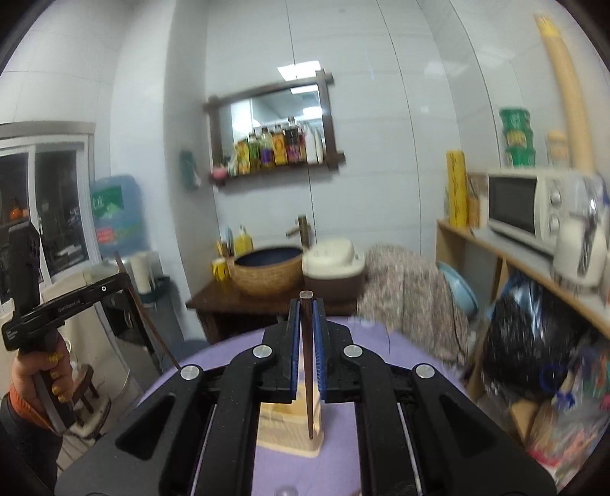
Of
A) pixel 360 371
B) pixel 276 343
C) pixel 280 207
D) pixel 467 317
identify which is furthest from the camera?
pixel 280 207

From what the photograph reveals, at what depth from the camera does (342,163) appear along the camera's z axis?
3.856 ft

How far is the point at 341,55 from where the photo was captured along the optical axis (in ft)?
3.27

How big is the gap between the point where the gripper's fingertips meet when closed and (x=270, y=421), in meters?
0.27

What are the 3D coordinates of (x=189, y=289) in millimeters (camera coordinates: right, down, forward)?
(-582, 215, 1061)

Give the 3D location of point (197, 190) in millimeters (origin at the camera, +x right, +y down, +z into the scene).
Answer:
(-595, -304, 1170)

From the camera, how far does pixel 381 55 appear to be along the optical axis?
3.132ft

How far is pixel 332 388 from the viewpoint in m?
0.06

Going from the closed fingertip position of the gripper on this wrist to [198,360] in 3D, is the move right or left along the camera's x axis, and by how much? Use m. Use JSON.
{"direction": "left", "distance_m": 0.319}

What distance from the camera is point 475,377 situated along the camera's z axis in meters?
0.64

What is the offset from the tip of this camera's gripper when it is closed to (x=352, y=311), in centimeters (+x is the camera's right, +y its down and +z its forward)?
(17.8, 21.0, 73.0)

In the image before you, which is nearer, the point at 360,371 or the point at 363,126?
the point at 360,371

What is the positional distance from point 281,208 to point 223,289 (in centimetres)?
53.5

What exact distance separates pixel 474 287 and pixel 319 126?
3.979 feet

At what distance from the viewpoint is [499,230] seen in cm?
68.2

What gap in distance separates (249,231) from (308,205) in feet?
1.26

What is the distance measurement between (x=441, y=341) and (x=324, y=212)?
875 millimetres

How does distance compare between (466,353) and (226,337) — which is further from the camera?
(226,337)

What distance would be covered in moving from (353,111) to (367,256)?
30.31 inches

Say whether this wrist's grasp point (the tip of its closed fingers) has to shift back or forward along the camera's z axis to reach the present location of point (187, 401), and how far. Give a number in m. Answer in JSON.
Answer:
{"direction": "back", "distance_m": 0.081}

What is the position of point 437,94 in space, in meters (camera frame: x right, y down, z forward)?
(0.744, -0.859, 0.963)

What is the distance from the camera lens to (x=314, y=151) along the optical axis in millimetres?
1107

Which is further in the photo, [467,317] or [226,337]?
[226,337]

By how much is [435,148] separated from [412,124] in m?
0.18

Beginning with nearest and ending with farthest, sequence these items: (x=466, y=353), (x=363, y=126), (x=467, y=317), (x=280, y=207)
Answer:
(x=466, y=353) → (x=467, y=317) → (x=363, y=126) → (x=280, y=207)

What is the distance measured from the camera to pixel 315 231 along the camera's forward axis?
129.5 cm

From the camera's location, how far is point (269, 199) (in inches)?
50.80
